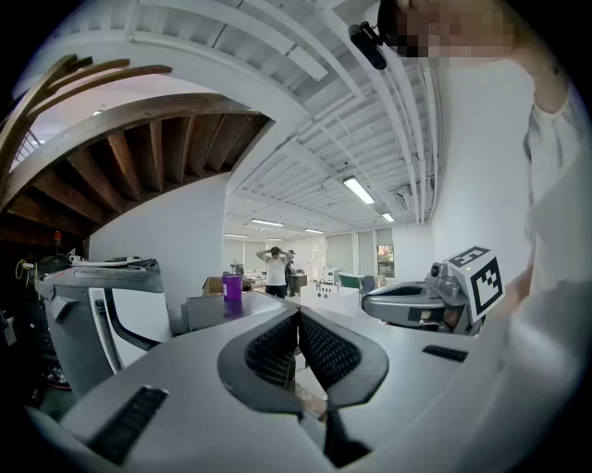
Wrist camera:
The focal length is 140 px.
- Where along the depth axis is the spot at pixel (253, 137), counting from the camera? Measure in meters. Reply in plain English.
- Somewhere near 1.46 m.
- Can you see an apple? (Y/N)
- N
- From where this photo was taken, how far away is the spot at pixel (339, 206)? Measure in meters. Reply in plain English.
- Roughly 3.82 m.
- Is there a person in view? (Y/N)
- Y
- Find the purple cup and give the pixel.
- (232, 286)
